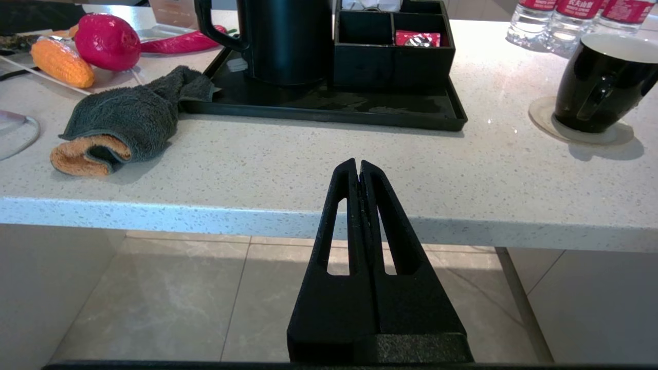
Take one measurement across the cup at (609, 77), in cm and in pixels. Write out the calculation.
Actual span ≈ 12.0 cm
Edge pixels: (598, 132), (618, 35)
Span in pixels = √((618 − 598)² + (132 − 35)²) = 99 px
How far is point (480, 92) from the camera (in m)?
0.496
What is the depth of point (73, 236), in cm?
111.3
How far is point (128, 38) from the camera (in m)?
0.467
